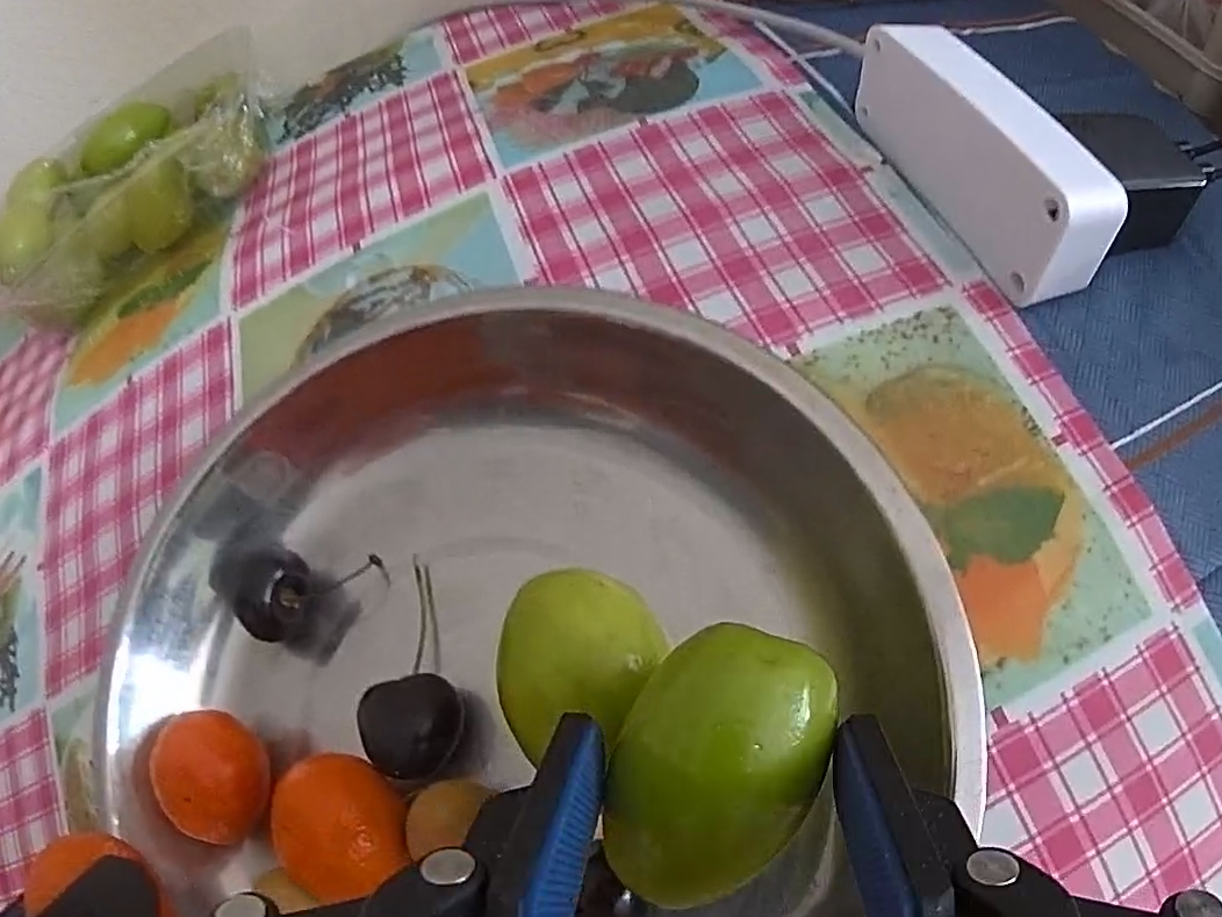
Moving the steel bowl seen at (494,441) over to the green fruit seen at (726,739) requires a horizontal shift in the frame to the right.
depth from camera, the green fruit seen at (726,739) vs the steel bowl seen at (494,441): closer
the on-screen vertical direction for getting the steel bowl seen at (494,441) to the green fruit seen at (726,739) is down
